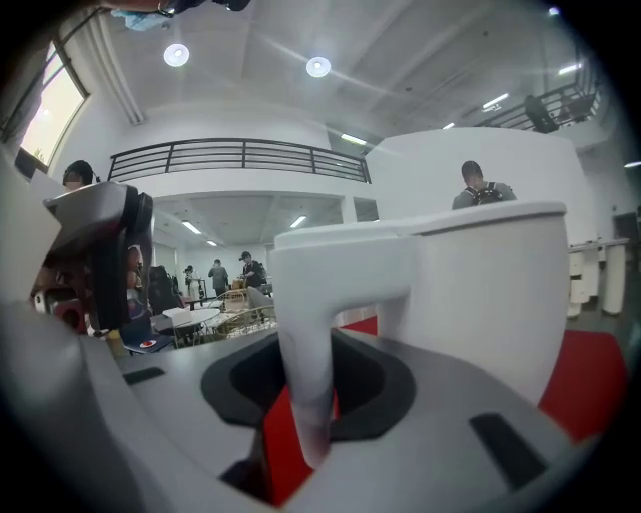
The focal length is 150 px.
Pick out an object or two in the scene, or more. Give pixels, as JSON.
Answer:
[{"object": "handle", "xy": [305, 372]}]

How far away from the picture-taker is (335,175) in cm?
315.2

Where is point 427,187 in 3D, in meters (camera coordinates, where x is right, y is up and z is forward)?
(1.976, 1.208, 2.217)

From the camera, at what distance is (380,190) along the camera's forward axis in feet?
10.600

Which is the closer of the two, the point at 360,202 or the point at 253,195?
the point at 253,195

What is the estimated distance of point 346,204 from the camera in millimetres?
3128

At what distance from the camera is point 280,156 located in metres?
2.682

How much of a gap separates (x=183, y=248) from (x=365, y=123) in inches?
309.87

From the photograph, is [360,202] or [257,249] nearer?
[360,202]

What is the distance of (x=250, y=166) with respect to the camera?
250.9 cm

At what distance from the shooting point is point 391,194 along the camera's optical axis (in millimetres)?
2992

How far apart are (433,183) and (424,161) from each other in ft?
1.503

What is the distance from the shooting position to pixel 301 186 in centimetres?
274.2

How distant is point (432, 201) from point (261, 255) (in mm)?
5938

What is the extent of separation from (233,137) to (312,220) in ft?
10.473

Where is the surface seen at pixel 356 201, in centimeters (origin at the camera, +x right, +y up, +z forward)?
(94.7, 128.2, 343.9)

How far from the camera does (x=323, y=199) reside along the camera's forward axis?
11.522 ft

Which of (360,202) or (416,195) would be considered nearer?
(416,195)
